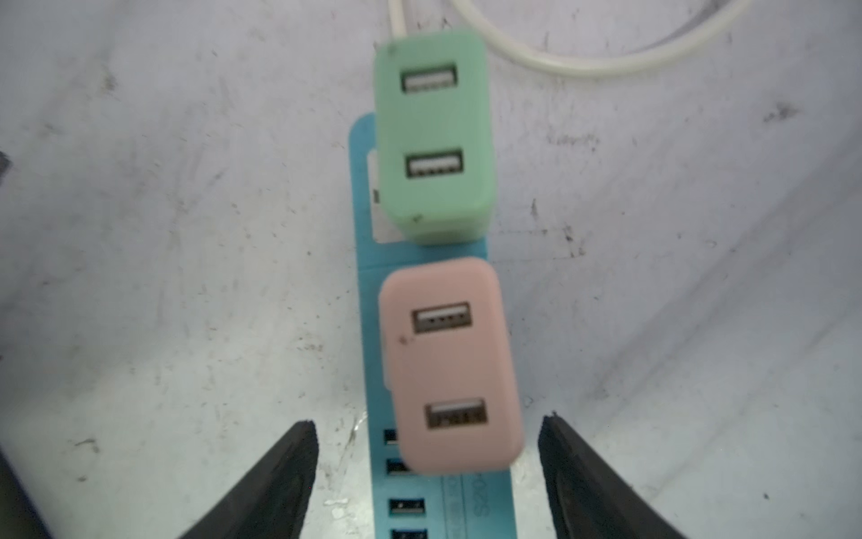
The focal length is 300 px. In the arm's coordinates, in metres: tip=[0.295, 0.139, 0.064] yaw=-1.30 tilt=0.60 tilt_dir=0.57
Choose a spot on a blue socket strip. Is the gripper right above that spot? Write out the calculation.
Blue socket strip: at (485, 509)
Going straight down, the gripper lands at: (440, 392)
Offset right in the image ≈ 0.018 m
Offset up in the image ≈ -0.027 m
Image right, in the arm's axes = (cos(yaw), sin(yaw)) = (cos(-1.30), sin(-1.30)) = (0.267, -0.964)
Image up, in the arm's axes = (-sin(yaw), cos(yaw)) = (0.964, 0.267)
Move = offset right × image right + offset up × image up = 0.018 × (0.267, -0.964) + (-0.027) × (0.964, 0.267) = (-0.021, -0.025) m
New position = tip + move = (0.295, 0.139) + (-0.021, -0.025) = (0.274, 0.114) m
Distance to move = √((-0.021)² + (-0.025)²) = 0.033 m
Lined up (within 0.02 m)? 0.033 ≥ 0.02, so no
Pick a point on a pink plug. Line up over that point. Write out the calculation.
Pink plug: at (448, 364)
Going straight down, the gripper lands at: (440, 392)
Offset right in the image ≈ 0.012 m
Offset up in the image ≈ 0.027 m
Image right, in the arm's axes = (cos(yaw), sin(yaw)) = (cos(-1.30), sin(-1.30)) = (0.267, -0.964)
Image up, in the arm's axes = (-sin(yaw), cos(yaw)) = (0.964, 0.267)
Move = offset right × image right + offset up × image up = 0.012 × (0.267, -0.964) + 0.027 × (0.964, 0.267) = (0.029, -0.004) m
New position = tip + move = (0.295, 0.139) + (0.029, -0.004) = (0.324, 0.135) m
Distance to move = √(0.029² + (-0.004)²) = 0.029 m
Lined up before the move (within 0.02 m)? 0.029 ≥ 0.02, so no
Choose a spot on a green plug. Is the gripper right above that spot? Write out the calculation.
Green plug: at (433, 135)
Going straight down, the gripper lands at: (440, 392)
Offset right in the image ≈ 0.010 m, ignoring height (the point only appears left of the landing spot because of the viewpoint)
Offset up in the image ≈ 0.072 m
Image right, in the arm's axes = (cos(yaw), sin(yaw)) = (cos(-1.30), sin(-1.30)) = (0.267, -0.964)
Image up, in the arm's axes = (-sin(yaw), cos(yaw)) = (0.964, 0.267)
Move = offset right × image right + offset up × image up = 0.010 × (0.267, -0.964) + 0.072 × (0.964, 0.267) = (0.072, 0.010) m
New position = tip + move = (0.295, 0.139) + (0.072, 0.010) = (0.367, 0.149) m
Distance to move = √(0.072² + 0.010²) = 0.073 m
Lined up (within 0.02 m)? 0.073 ≥ 0.02, so no
